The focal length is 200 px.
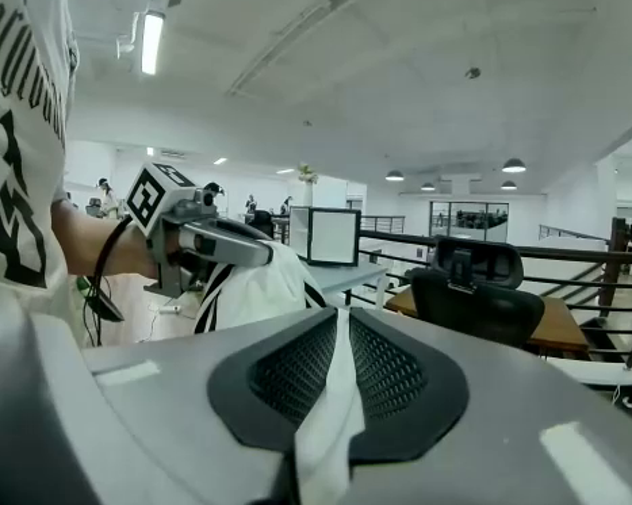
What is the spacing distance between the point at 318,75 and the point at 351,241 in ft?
10.81

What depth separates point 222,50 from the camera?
2.07 m

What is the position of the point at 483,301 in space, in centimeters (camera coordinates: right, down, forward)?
(54.5, 18.7, 55.2)

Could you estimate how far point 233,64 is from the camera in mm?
2410

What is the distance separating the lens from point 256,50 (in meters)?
2.07

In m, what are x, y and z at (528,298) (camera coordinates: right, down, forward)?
(0.631, 0.177, 0.435)

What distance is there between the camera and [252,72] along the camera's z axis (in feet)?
8.42

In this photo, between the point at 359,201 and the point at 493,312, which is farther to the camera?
the point at 359,201

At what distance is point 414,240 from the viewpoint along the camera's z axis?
1.73 metres

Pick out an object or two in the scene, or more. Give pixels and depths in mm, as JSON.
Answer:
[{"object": "garment", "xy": [238, 291], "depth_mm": 219}]

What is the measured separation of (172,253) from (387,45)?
357.0cm

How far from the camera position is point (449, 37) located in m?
1.41

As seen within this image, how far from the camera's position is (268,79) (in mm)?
2982

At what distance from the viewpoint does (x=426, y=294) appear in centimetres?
78.0

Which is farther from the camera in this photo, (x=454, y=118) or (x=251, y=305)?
(x=454, y=118)

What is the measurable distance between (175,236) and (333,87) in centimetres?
432.7

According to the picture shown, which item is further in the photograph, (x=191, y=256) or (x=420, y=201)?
(x=420, y=201)

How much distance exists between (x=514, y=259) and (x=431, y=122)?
16.439ft
